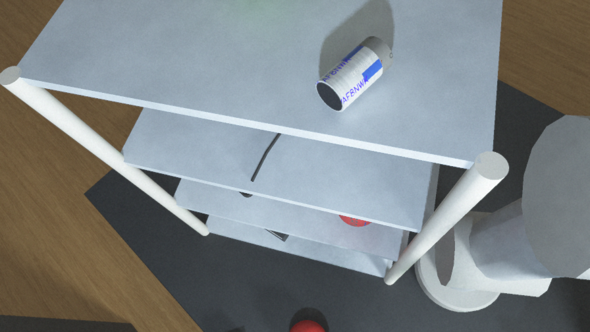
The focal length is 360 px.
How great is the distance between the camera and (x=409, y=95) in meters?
0.250

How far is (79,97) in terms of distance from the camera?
190.2 centimetres

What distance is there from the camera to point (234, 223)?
73.0cm

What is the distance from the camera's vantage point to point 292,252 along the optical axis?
0.694 m

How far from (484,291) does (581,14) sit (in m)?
1.872

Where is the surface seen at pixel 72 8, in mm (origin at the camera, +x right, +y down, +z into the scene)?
(-201, -142, 327)

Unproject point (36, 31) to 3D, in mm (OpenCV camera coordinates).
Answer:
(-1535, -796, 2155)

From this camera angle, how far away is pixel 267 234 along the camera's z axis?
0.714m

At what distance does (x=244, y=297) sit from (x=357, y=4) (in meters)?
0.557

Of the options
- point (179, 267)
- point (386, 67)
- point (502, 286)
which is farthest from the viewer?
point (179, 267)

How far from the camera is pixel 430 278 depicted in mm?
625

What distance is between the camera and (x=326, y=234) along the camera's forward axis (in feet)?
1.770

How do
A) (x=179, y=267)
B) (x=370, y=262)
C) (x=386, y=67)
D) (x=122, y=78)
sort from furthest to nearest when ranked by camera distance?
1. (x=179, y=267)
2. (x=370, y=262)
3. (x=122, y=78)
4. (x=386, y=67)

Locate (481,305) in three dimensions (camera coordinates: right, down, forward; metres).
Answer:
(0.307, 0.231, 0.599)

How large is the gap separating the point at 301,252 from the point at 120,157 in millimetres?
382

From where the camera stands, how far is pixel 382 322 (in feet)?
2.085

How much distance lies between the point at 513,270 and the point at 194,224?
0.506 meters

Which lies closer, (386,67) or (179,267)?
(386,67)

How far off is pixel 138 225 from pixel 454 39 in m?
0.701

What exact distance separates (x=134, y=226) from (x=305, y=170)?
0.511 metres

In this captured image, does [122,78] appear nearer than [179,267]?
Yes

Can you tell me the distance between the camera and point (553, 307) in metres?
0.618

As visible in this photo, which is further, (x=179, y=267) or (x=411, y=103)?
(x=179, y=267)
